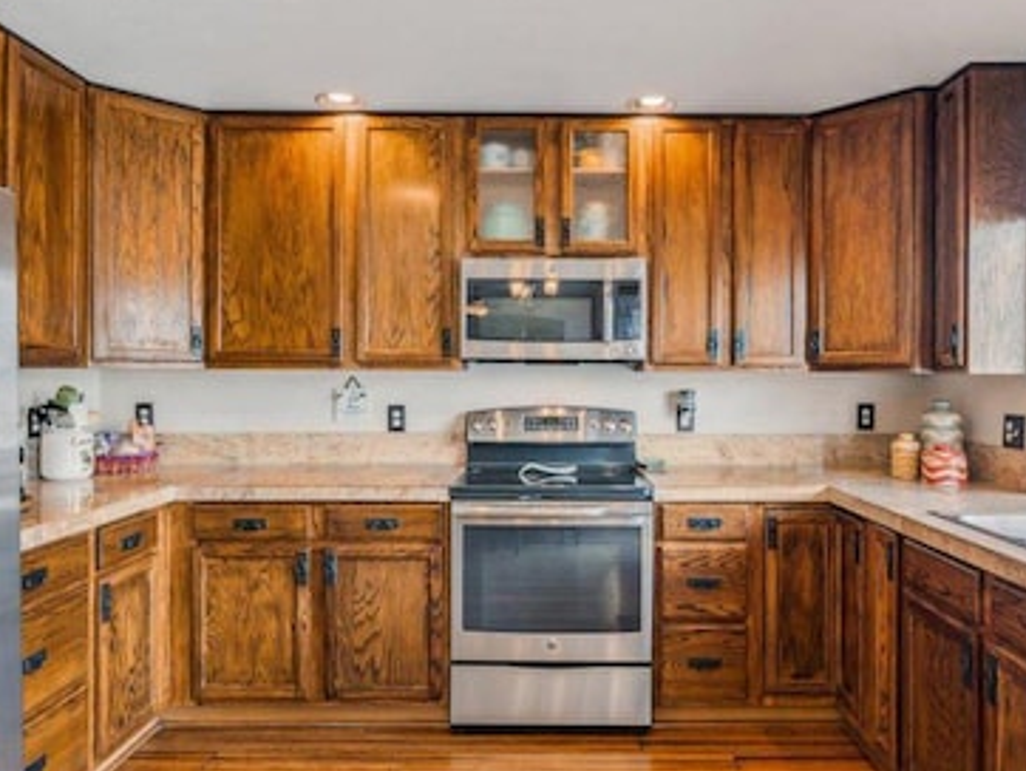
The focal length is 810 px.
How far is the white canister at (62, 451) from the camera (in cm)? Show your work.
Edges: (37, 455), (94, 455)
Actual size ≈ 20.4 cm
Size in the image = 94 - 37 = 57 px
Distance = focal length × actual size / size in the image = 810 × 20.4 / 57 = 289.9 cm
